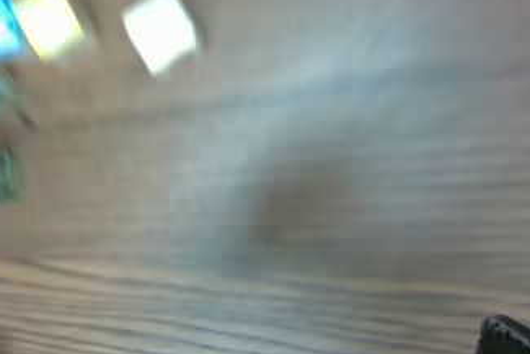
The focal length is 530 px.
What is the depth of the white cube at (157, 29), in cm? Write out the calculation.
Actual size ≈ 3.3 cm
Opposite edges: (134, 44), (187, 12)
Apparent size = sqrt((187 - 134)^2 + (44 - 12)^2) = 62 px
Distance from the camera = focal length * actual size / apparent size = 530 * 3.3 / 62 = 28.2 cm
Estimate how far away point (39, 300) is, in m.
0.323
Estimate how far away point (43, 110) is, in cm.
32.1
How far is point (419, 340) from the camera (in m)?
0.284
